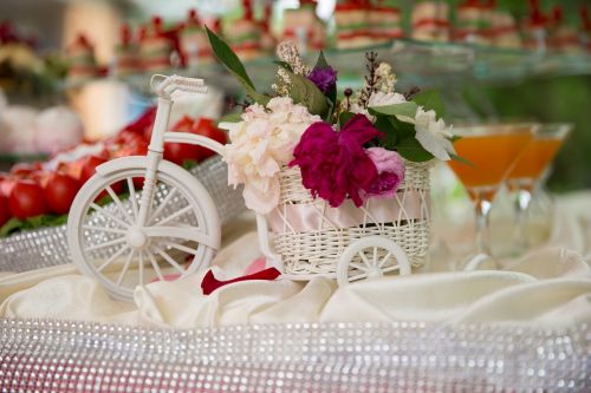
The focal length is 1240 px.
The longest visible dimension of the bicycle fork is 10.3 cm.
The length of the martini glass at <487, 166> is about 13.0 cm.
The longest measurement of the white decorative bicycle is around 26.7 cm.
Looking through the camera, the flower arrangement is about 88.5 cm away.
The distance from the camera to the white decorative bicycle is 98.5 cm.
